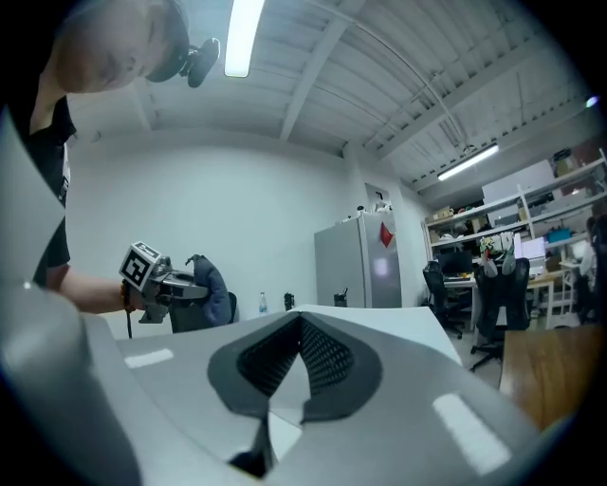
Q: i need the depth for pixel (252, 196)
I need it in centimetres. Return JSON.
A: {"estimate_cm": 130.3}
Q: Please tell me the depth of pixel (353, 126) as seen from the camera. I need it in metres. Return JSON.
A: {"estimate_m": 1.567}
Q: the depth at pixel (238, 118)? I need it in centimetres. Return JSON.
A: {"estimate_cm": 132.2}
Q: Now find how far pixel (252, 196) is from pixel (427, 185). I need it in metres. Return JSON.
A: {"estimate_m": 3.529}
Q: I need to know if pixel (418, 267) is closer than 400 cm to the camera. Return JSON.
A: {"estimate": true}
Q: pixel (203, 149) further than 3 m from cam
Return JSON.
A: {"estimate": false}
